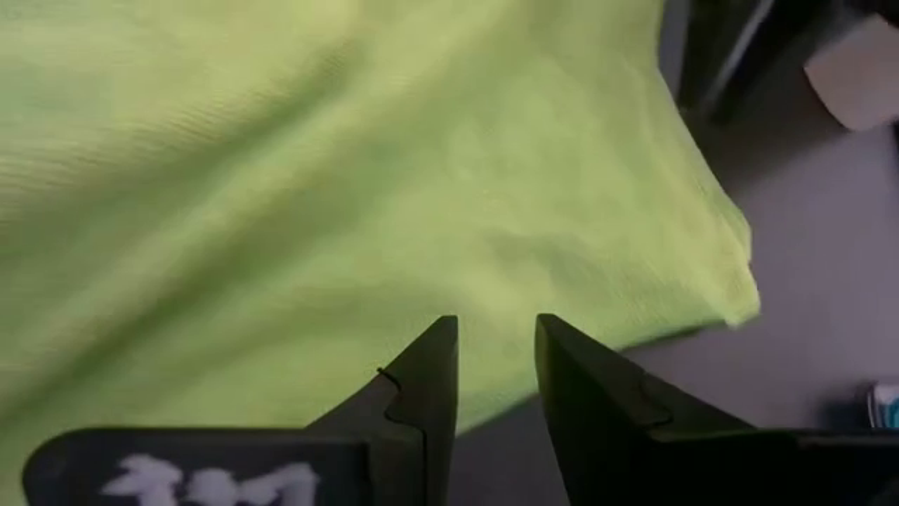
Q: From the fingertips, how would one move along the gripper's axes to arrive at the green towel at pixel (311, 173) in inches? Answer in a sentence.
A: Reaching the green towel means the fingers travel 2.1 in to the left, 1.2 in up and 1.8 in forward.
